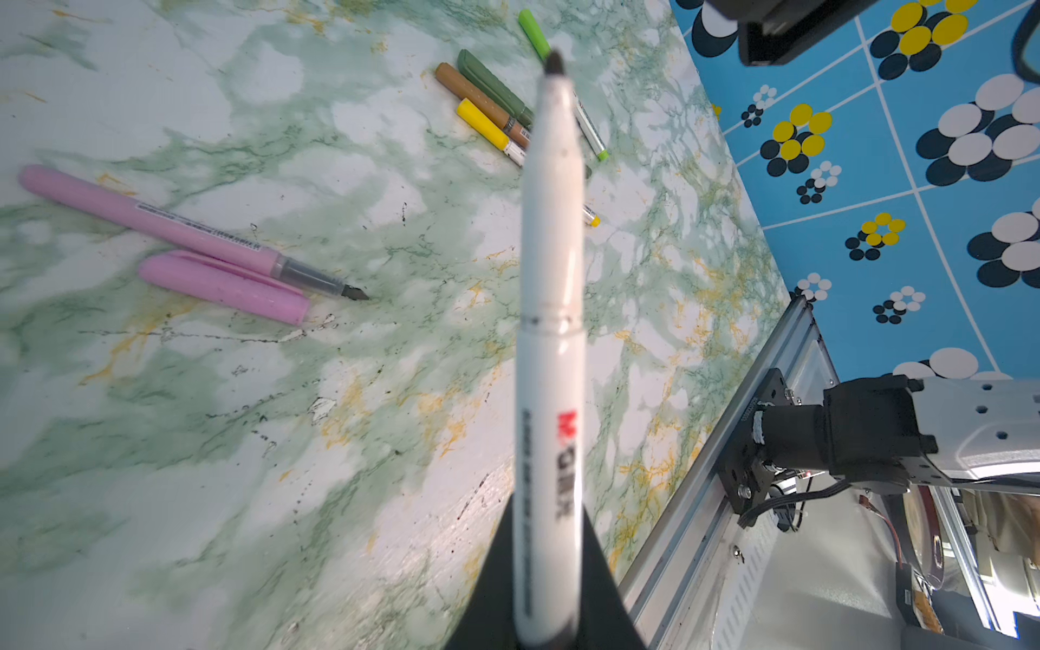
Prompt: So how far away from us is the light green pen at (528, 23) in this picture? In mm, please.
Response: 326 mm, roughly.

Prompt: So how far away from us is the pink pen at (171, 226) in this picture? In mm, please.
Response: 151 mm, roughly.

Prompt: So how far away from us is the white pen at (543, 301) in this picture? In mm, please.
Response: 47 mm, roughly.

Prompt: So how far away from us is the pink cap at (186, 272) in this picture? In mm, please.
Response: 150 mm, roughly.

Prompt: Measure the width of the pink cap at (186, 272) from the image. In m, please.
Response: About 0.018 m across.

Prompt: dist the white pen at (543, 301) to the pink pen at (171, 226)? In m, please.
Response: Approximately 0.189 m.

